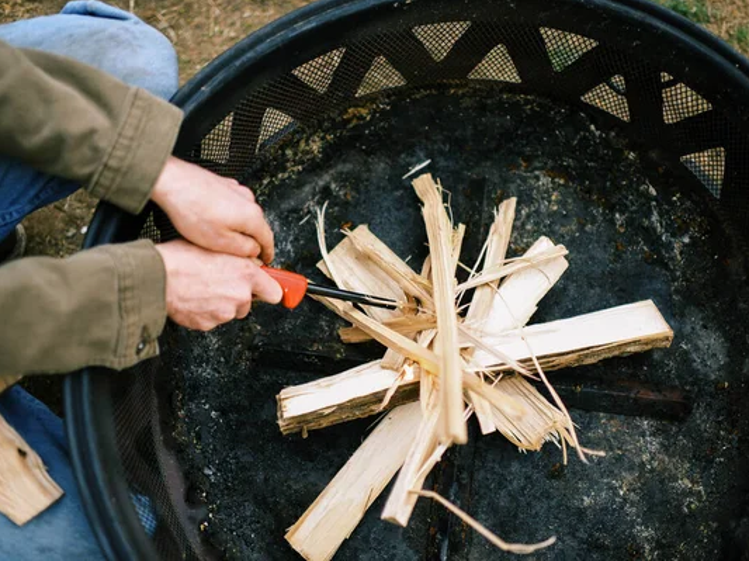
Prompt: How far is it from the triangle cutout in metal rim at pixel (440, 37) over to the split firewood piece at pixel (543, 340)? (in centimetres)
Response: 34cm

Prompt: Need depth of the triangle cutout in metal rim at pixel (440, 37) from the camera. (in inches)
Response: 41in

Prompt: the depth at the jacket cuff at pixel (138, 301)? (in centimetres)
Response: 84cm

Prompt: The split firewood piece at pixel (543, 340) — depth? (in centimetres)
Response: 102cm

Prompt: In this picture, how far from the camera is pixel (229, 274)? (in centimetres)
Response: 90cm

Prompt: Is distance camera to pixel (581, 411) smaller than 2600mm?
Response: Yep

